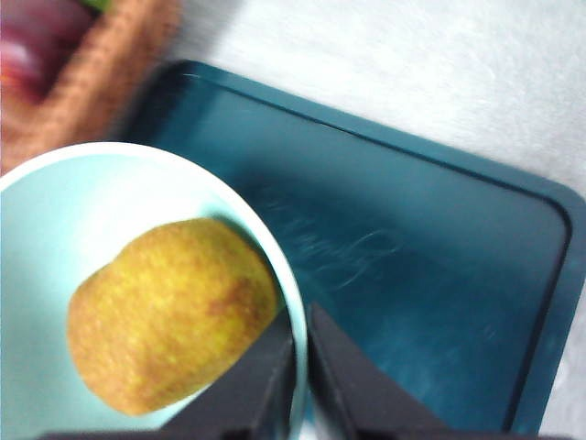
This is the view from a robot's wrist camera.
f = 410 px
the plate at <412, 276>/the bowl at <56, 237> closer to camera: the bowl
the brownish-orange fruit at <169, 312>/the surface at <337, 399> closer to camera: the surface at <337, 399>
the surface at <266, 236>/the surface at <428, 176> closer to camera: the surface at <266, 236>
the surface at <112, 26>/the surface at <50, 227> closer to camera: the surface at <50, 227>
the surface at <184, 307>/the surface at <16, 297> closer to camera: the surface at <184, 307>
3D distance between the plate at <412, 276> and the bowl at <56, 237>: 16 cm
